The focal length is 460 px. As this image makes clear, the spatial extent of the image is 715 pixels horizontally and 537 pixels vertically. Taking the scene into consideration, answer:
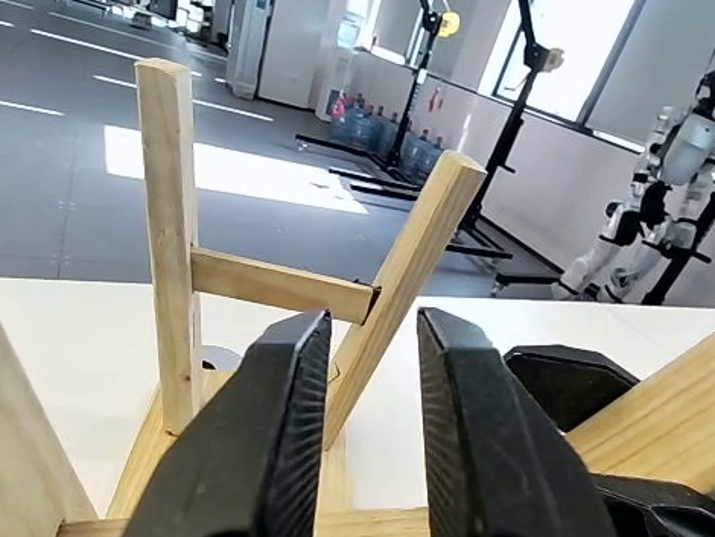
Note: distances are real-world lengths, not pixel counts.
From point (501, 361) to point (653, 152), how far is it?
204.0cm

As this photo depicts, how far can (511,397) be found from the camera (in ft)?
0.213

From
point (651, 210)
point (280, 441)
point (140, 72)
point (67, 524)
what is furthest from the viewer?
point (651, 210)

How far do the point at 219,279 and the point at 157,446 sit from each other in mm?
131

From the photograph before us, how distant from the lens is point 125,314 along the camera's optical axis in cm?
43.2

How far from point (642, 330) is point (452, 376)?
0.833 meters

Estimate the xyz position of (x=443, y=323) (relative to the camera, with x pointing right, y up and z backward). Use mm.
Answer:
(16, -10, -83)

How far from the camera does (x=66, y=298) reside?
43.1cm

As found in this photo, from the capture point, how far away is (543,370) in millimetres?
153

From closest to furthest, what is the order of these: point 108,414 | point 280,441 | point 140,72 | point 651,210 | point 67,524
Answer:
point 280,441, point 67,524, point 140,72, point 108,414, point 651,210

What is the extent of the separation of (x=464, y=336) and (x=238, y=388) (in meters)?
0.038

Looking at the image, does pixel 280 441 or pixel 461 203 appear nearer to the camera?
pixel 280 441

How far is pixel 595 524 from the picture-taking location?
5.0 cm

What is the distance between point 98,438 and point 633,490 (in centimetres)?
32.0

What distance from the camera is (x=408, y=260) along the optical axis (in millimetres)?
254

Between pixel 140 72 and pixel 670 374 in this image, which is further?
pixel 140 72

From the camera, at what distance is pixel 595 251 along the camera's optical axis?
1.929 metres

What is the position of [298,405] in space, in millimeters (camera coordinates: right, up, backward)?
(-9, -21, -70)

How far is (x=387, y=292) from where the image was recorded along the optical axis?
10.39 inches

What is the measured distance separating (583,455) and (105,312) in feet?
1.346

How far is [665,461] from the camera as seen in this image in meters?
0.125

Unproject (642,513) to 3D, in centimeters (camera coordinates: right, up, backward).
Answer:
(6.6, -5.6, -10.1)

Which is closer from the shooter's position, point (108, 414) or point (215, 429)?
point (215, 429)
